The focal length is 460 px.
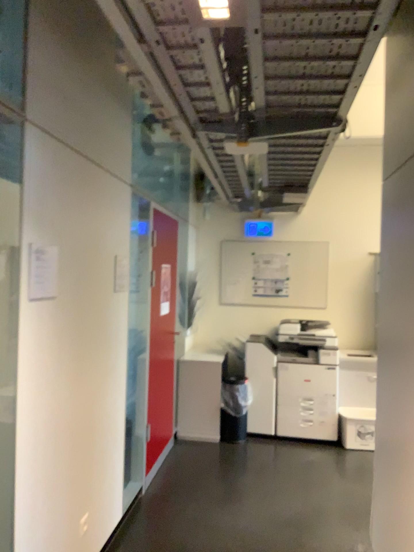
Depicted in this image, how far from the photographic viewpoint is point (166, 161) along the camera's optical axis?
4.79 metres

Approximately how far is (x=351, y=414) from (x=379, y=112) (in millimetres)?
2984

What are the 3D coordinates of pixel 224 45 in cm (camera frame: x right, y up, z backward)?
(8, 96, -199)

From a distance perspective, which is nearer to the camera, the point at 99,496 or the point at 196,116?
the point at 196,116

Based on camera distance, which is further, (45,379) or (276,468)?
(276,468)

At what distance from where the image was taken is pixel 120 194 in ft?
9.20

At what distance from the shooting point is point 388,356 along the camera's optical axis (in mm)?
2518

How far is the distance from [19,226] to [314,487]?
302 centimetres

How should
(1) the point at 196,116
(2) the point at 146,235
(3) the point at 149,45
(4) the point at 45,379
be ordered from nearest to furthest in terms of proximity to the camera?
(3) the point at 149,45 → (4) the point at 45,379 → (1) the point at 196,116 → (2) the point at 146,235

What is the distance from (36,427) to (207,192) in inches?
118

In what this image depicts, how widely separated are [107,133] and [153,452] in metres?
2.43

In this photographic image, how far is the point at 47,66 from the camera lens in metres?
1.82

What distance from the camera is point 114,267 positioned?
8.85 ft

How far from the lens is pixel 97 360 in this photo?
96.9 inches

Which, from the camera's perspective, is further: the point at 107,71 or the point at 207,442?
the point at 207,442

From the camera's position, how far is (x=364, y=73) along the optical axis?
5.60 ft

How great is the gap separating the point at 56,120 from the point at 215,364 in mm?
3086

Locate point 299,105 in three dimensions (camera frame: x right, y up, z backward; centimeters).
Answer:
(39, 68, -192)

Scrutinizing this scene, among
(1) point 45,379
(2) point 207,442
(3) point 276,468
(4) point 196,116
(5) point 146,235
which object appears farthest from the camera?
(2) point 207,442

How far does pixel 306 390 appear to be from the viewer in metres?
4.54

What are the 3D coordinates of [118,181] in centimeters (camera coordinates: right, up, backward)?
(-52, 53, -276)

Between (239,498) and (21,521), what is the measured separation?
201 cm

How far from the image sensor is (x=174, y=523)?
3.01 m
